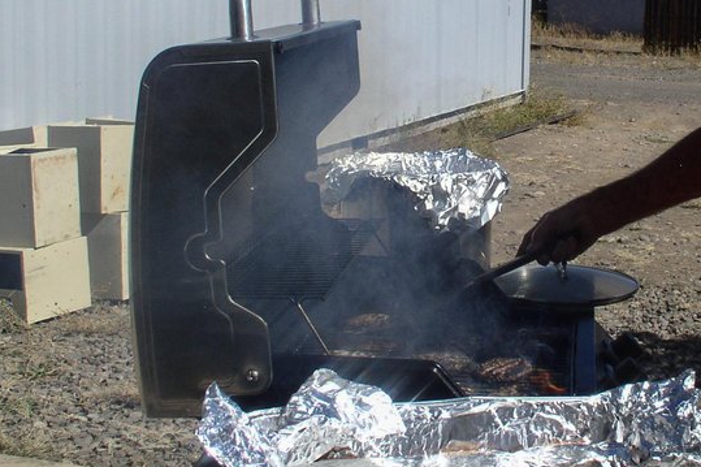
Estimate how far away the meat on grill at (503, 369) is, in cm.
237.9
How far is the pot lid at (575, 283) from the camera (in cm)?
279.9
